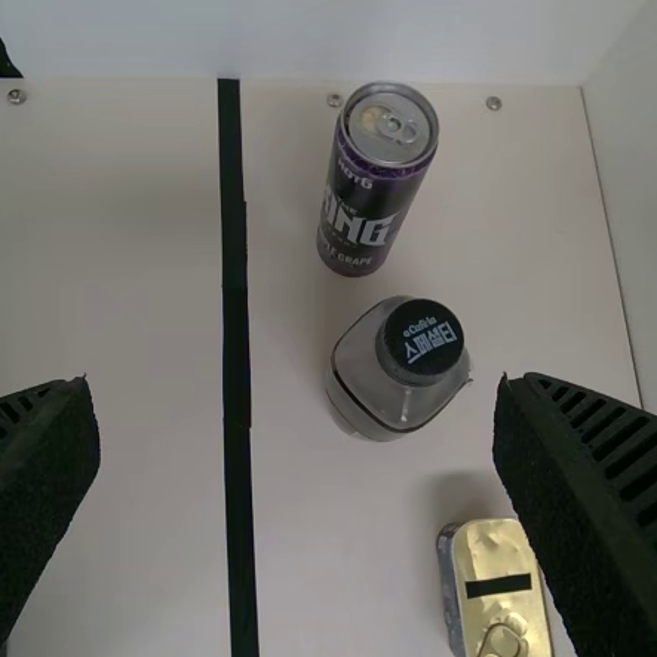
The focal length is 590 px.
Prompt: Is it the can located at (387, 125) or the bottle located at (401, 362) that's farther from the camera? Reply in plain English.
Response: The can is deeper.

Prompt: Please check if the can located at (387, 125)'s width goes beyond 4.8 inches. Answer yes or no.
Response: No

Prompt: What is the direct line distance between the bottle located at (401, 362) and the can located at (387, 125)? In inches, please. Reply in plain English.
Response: I'd say 5.4 inches.

